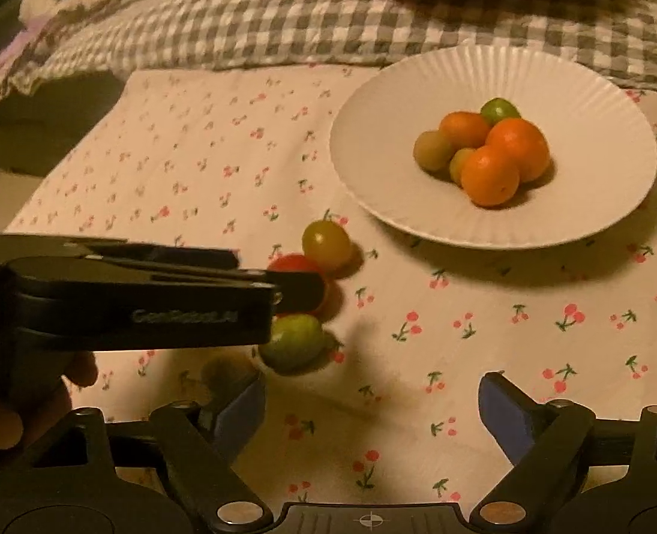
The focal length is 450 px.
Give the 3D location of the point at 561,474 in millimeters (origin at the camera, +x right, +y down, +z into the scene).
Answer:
(38, 35, 62)

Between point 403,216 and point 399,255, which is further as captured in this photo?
point 399,255

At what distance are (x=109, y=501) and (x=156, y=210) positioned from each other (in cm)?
32.7

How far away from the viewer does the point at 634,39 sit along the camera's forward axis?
0.292 m

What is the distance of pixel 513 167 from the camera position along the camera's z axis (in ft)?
0.762

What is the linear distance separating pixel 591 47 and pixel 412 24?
0.166 m

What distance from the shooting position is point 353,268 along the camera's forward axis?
0.874 ft

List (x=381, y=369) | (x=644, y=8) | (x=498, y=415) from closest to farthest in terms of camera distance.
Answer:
1. (x=498, y=415)
2. (x=381, y=369)
3. (x=644, y=8)

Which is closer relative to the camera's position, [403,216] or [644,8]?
[403,216]

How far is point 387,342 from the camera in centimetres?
23.1

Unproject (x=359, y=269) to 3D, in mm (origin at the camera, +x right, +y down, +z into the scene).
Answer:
(18, 2, 264)

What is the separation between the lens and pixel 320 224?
26.3 centimetres

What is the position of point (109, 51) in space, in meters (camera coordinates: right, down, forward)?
(-0.340, -0.324, 0.565)

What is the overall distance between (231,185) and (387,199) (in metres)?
0.147

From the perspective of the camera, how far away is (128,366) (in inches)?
10.39

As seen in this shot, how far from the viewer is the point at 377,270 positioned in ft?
0.854

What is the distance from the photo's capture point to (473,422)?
0.190m

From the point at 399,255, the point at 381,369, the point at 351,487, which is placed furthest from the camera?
the point at 399,255

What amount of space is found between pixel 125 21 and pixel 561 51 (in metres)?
0.628

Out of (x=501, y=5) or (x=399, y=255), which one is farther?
(x=501, y=5)

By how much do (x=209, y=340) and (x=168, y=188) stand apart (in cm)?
26.5

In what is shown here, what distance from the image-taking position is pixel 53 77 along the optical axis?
64.8cm

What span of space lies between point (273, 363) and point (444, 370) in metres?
0.087
